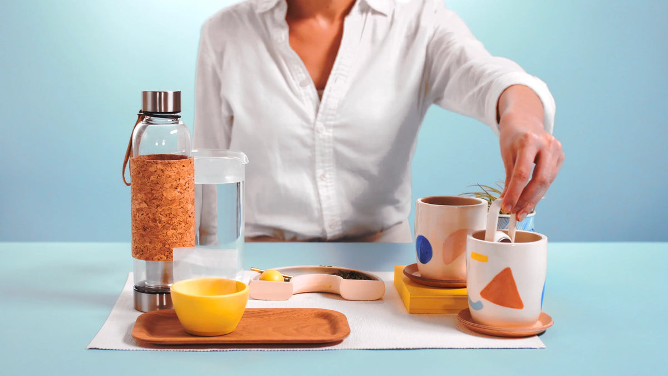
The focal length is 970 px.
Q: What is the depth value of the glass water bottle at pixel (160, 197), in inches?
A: 42.8
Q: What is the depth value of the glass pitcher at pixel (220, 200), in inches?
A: 47.0
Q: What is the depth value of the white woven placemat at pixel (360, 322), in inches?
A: 42.2
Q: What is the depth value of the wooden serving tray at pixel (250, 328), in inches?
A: 40.8
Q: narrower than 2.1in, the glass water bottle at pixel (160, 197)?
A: No
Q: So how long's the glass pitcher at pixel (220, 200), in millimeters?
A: 159
